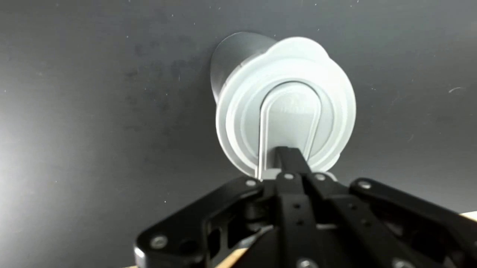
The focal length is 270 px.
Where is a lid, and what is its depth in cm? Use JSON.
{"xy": [287, 102], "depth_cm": 16.1}
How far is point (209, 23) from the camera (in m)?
0.364
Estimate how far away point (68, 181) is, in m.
0.430
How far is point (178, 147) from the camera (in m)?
0.428
